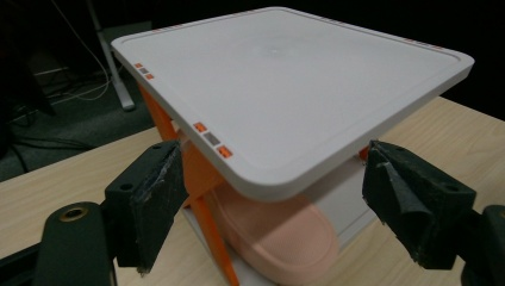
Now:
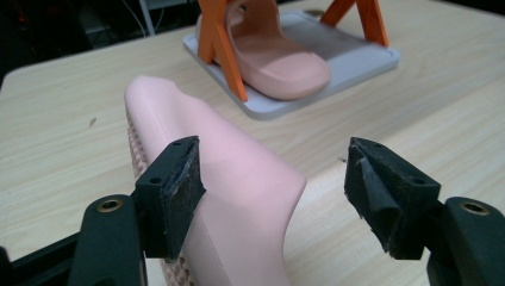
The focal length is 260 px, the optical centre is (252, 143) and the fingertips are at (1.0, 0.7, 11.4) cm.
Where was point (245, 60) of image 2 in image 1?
[235, 227]
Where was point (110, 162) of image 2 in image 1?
out of view
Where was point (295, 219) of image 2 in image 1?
out of view
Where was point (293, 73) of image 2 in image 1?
[295, 256]
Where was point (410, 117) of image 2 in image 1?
out of view
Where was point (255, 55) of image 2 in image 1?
[245, 216]
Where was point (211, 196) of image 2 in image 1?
out of view
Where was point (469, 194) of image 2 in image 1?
out of view
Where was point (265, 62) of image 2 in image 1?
[259, 233]
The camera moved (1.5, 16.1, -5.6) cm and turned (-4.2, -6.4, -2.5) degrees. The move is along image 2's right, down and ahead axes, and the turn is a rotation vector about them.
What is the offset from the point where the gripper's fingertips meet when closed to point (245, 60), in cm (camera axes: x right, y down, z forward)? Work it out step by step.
Same point in image 1: (235, 227)
Lens distortion: small
With the camera's turn undone = (235, 227) rotated by (4.2, 6.4, 2.5) degrees = (261, 206)
Shift in y = 206 - 60 = 146 px
Pixels from centre = 206 - 143 = 63 px
Depth = (focal length * move down - pixels from centre * move ahead) / shift = (260 * 16.1 - 63 * (-5.6)) / 146 = (4186 - (-352.8)) / 146 = 4538.8 / 146 = 31.1 cm
Right of the camera = (x - centre x) * depth / focal length = (245 - 252) * 31.1 / 260 = -0.8 cm
Down from the camera = (y - centre y) * depth / focal length = (60 - 143) * 31.1 / 260 = -9.9 cm
Offset = (right, down, depth) - fingertips = (-0.8, -9.9, 31.1) - (1.0, 0.7, 11.4) = (-1.8, -10.6, 19.7) cm
Between the fingers? no
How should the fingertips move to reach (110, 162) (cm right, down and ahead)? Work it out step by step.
Same point in image 1: out of view, so can't triangulate
Depth: about 25.8 cm
Right of the camera: about -14.3 cm
Down from the camera: about 2.0 cm
Offset = (right, down, depth) - fingertips = (-14.3, 2.0, 25.8) - (1.0, 0.7, 11.4) = (-15.3, 1.3, 14.4) cm
Between the fingers? no
